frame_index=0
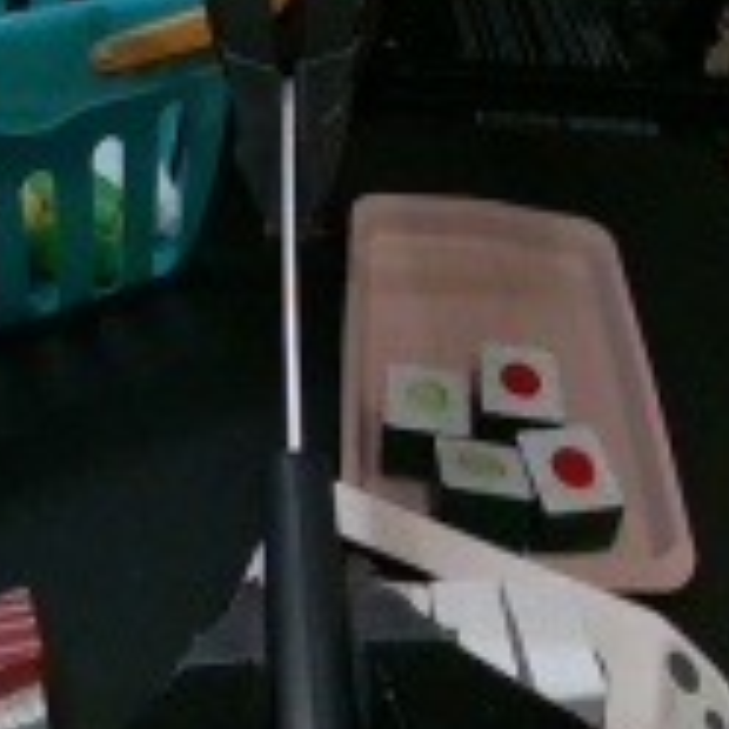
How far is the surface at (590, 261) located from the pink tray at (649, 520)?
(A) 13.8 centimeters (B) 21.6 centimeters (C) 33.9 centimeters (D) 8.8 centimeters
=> (A)
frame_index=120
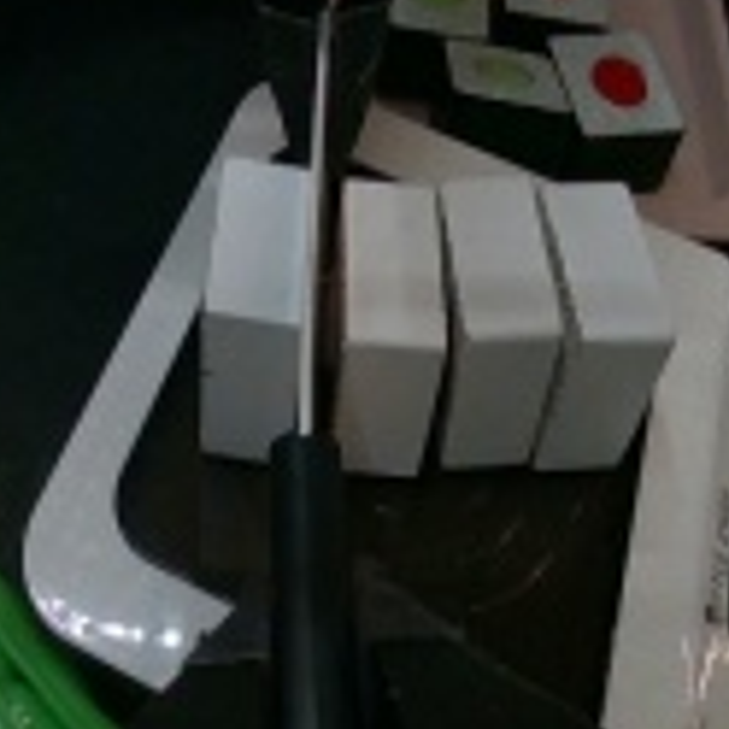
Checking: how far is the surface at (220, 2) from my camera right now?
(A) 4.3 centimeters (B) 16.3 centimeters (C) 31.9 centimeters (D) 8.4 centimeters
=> (C)
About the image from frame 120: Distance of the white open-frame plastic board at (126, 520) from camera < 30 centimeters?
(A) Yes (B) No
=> (A)
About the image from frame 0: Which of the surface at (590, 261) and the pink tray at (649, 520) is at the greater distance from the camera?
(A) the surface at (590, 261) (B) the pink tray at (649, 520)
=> (A)
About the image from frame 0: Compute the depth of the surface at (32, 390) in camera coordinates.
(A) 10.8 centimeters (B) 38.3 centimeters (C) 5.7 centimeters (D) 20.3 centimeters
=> (B)
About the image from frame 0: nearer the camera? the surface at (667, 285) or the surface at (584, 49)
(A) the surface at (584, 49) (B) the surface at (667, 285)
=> (B)
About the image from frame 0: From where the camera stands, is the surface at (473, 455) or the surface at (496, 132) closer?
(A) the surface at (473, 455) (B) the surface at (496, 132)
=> (A)
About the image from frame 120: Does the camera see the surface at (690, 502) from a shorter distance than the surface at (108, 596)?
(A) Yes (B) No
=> (B)
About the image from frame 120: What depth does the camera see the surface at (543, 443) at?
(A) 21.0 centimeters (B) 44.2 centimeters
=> (A)
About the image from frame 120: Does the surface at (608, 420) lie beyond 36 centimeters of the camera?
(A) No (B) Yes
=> (A)
